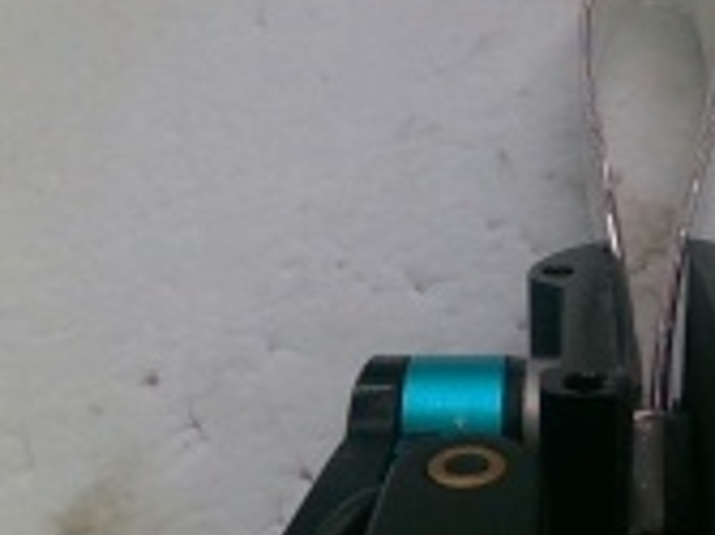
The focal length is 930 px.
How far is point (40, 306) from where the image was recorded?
139 millimetres

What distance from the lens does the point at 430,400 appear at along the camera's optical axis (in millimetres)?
85

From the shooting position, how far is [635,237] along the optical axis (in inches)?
4.19

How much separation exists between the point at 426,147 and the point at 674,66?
0.122ft

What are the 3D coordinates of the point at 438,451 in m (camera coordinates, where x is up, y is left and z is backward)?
(-0.015, -0.007, -0.075)

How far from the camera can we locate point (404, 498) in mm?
70

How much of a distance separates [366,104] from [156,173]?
0.105 ft

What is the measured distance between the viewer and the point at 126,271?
0.454 feet

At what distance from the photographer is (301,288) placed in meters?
0.129

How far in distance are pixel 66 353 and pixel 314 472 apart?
3.9 centimetres

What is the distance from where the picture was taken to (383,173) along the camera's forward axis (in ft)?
0.447

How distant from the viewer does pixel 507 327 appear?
0.389 ft

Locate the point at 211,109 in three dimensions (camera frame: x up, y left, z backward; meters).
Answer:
(0.024, 0.021, -0.151)

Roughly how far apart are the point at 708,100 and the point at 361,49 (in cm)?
5.6

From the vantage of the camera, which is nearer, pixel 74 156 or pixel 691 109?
pixel 691 109

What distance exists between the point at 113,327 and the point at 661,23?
3.41 inches

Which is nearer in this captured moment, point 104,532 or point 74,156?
point 104,532

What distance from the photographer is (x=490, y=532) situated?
64mm

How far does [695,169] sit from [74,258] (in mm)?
86

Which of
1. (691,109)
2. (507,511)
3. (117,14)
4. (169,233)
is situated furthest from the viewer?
(117,14)

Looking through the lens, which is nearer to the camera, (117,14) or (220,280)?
(220,280)

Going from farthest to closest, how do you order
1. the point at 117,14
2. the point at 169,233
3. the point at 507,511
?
the point at 117,14, the point at 169,233, the point at 507,511

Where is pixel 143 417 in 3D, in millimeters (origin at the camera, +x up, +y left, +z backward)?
(-19, 26, -126)
